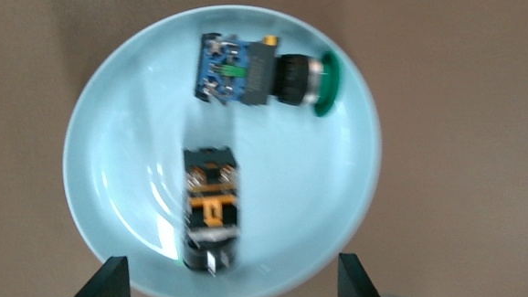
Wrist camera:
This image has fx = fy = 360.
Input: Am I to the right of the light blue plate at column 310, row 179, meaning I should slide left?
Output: No.
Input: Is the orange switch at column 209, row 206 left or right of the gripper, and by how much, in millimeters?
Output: Left 16 millimeters.
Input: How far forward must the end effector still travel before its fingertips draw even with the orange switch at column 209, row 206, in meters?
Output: 0.033 meters.
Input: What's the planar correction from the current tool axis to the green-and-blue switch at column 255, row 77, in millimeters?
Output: Right 9 millimeters, up 87 millimeters.
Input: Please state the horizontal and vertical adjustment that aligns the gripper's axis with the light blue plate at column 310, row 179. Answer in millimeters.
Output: Right 46 millimeters, up 20 millimeters.
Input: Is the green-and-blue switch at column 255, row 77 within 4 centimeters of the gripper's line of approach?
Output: No.
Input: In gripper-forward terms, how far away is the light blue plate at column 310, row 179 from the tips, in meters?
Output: 0.079 meters.
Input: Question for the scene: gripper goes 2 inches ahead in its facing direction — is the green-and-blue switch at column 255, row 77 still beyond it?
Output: No.
